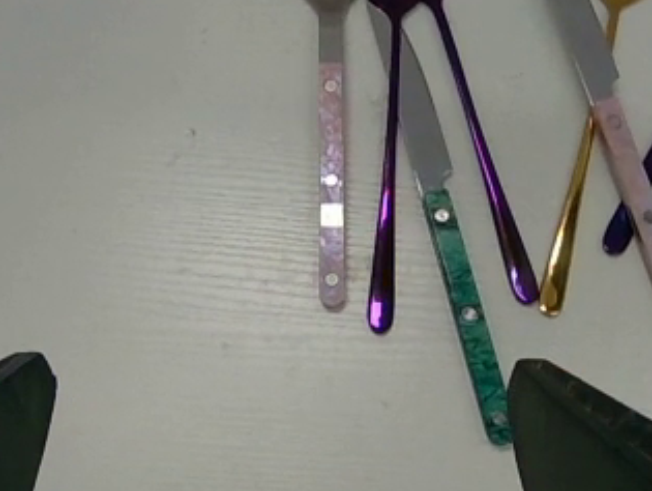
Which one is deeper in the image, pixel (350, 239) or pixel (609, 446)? Pixel (350, 239).
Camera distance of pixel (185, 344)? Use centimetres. 36.4 centimeters.
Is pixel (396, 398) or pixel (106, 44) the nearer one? Pixel (396, 398).
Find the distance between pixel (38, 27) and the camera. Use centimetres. 41.2 centimeters.
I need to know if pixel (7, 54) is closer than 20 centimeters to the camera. Nope.
